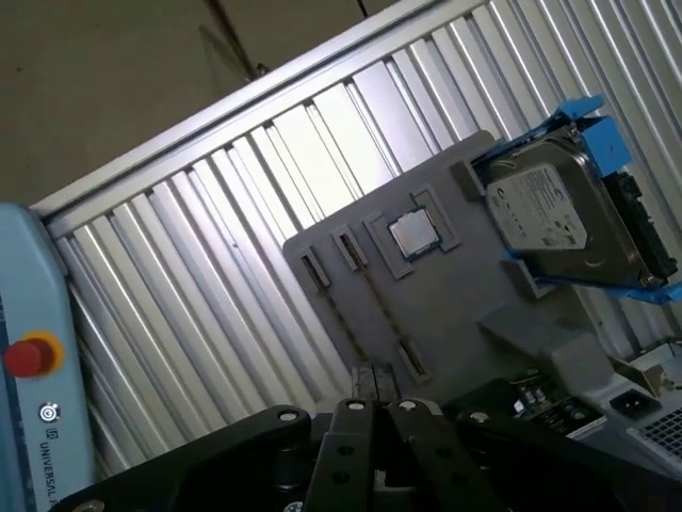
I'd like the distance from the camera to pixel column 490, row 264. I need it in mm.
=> 365 mm
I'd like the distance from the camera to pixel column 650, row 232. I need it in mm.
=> 217 mm
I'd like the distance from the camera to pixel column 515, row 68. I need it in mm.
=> 365 mm
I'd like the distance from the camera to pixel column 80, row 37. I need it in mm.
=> 1120 mm
